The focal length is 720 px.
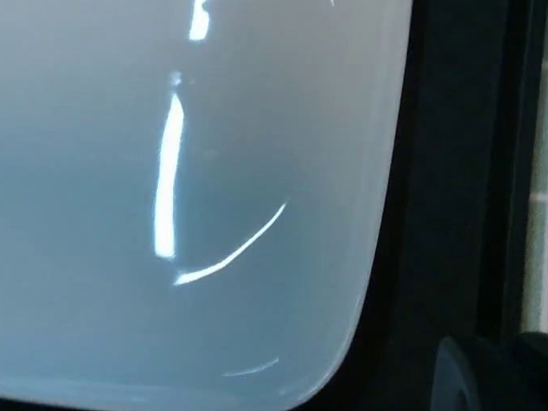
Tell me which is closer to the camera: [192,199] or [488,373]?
[488,373]

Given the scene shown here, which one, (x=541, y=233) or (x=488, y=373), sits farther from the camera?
(x=541, y=233)

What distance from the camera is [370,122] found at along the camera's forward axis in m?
0.265

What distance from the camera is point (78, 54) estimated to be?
0.288m

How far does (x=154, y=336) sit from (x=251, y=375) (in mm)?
39

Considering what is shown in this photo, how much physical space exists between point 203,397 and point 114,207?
0.259 feet

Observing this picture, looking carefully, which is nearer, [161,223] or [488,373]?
[488,373]

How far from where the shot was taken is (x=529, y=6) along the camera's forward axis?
279 millimetres

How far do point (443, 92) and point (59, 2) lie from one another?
158mm

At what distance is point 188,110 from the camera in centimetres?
27.7

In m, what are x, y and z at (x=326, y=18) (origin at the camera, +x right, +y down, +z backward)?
(0.020, -0.071, -0.279)

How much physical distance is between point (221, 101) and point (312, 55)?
0.125 feet

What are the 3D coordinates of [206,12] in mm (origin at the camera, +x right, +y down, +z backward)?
(-27, -76, -283)

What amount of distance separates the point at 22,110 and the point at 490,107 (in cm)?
17.9

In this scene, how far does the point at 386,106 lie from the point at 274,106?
41 mm

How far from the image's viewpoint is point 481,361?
107 mm

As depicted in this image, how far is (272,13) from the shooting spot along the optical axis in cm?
28.1

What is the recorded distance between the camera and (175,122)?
0.907 ft

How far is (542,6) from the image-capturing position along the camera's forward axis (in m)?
0.279

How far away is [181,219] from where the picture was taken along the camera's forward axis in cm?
26.6

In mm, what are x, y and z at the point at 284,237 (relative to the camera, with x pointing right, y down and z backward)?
(4, 11, -259)
